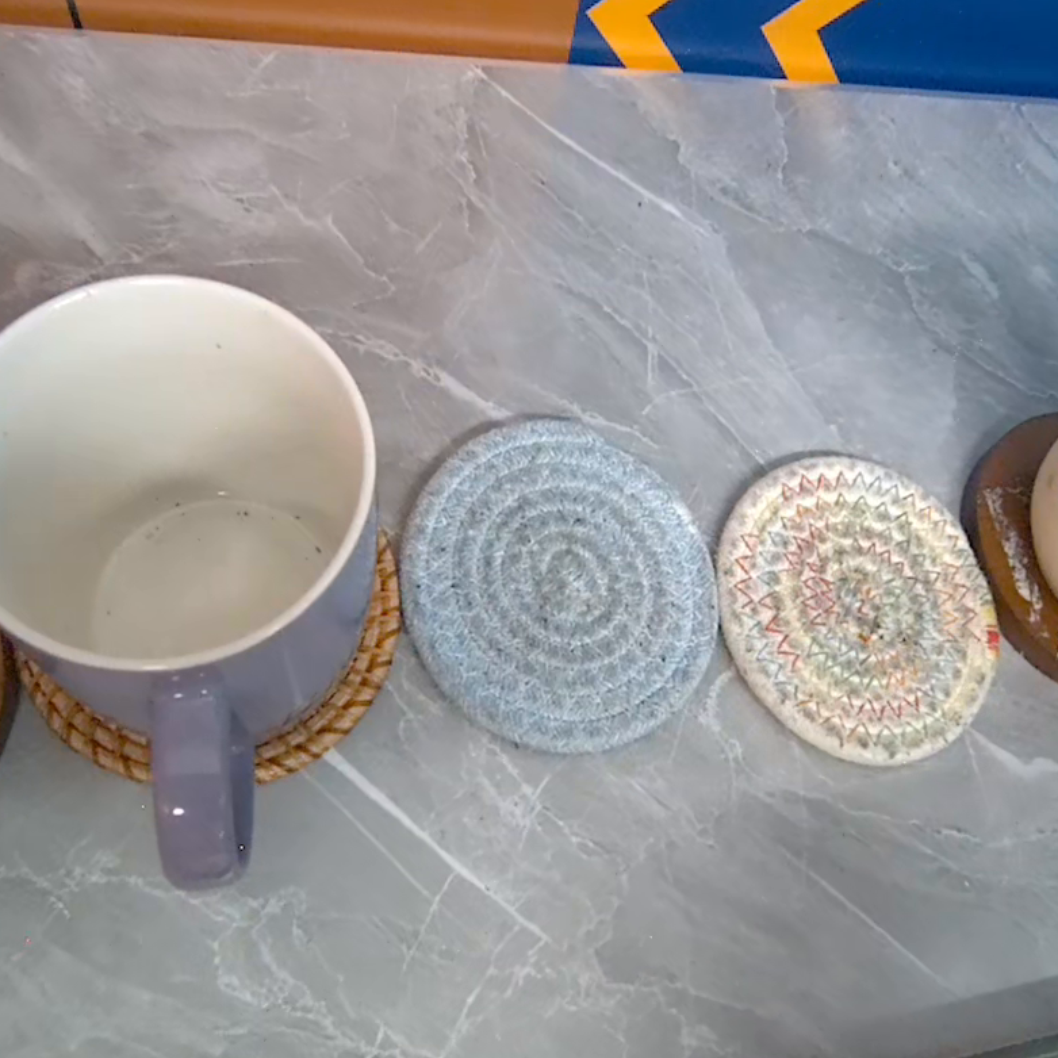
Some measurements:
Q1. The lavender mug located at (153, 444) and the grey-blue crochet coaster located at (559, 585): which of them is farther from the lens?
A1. the grey-blue crochet coaster

